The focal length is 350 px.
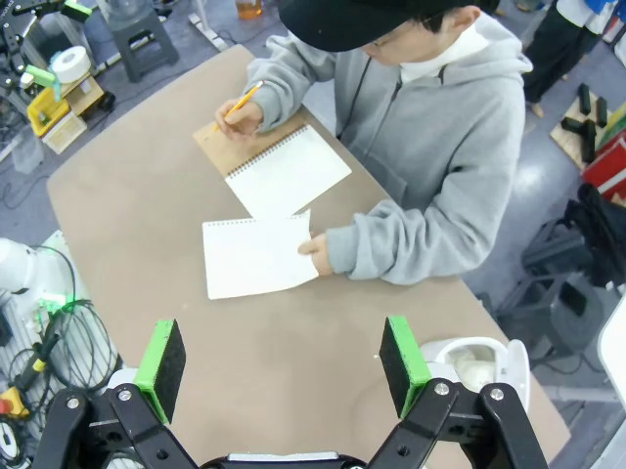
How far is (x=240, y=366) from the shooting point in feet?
1.905

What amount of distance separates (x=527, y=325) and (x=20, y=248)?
1684mm

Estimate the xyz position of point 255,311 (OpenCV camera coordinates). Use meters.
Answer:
(-0.101, 0.122, 0.609)

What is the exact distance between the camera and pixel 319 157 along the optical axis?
0.692 m

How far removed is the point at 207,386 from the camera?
570 mm

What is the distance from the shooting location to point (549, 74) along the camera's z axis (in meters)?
1.433

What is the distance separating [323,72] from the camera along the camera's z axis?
0.739m

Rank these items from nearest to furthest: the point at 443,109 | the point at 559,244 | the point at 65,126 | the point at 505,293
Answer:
the point at 443,109 < the point at 559,244 < the point at 505,293 < the point at 65,126

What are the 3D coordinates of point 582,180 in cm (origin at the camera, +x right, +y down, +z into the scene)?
(164.1, -37.6, 170.7)

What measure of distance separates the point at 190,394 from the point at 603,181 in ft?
7.203

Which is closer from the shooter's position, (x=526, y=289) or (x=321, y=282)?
(x=321, y=282)

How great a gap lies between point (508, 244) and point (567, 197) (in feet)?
1.874

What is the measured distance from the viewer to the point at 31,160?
1.687m

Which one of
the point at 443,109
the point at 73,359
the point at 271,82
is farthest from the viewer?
the point at 73,359

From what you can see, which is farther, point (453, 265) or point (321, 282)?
point (321, 282)

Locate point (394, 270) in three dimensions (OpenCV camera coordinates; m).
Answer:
(0.131, 0.046, 0.565)

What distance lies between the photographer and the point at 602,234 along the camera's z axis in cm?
107.1

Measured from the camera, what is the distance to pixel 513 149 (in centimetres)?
46.9

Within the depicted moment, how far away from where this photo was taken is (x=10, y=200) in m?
1.645

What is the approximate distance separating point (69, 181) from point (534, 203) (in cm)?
202.6

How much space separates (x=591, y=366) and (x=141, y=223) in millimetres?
2091

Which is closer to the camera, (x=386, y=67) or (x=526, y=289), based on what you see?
(x=386, y=67)

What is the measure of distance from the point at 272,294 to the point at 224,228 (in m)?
0.154
